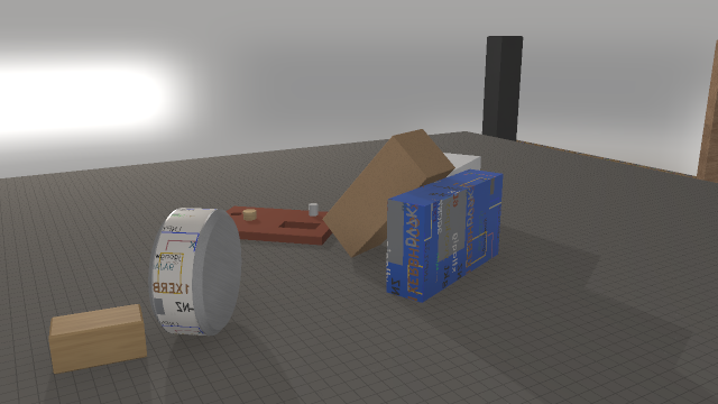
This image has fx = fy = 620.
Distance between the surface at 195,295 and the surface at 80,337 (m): 0.07 m
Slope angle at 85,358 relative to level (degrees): 90°
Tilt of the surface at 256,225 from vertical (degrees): 88°
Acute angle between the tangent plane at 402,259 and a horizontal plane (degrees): 90°
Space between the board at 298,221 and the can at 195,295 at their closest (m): 0.14 m
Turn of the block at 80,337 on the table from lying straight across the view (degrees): 23°
